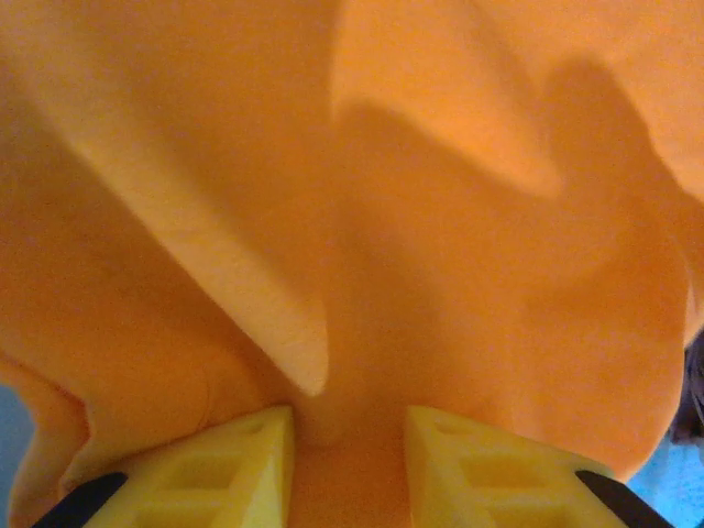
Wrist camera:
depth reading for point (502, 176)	108 mm
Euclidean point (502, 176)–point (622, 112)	47 mm
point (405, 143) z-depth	96 mm
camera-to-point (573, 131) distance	117 mm
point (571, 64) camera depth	110 mm
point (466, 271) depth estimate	105 mm
